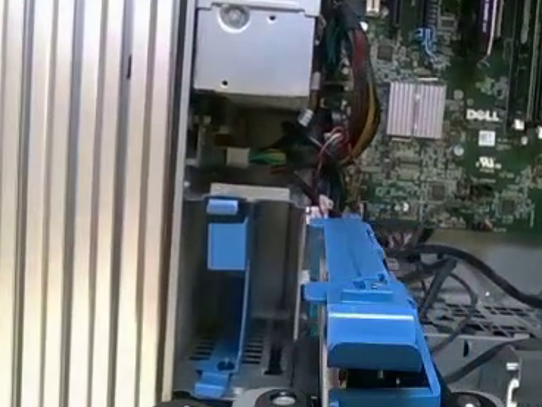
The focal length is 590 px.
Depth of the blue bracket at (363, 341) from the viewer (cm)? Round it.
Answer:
Estimated at 12 centimeters.
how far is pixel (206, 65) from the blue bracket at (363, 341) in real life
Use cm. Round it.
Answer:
Estimated: 23 centimeters.
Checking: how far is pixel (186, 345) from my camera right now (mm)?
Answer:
Roughly 362 millimeters.
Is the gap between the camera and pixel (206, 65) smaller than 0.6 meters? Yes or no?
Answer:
yes
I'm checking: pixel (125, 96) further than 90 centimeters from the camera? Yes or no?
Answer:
no
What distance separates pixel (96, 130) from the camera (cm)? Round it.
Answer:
It's 50 centimeters away.
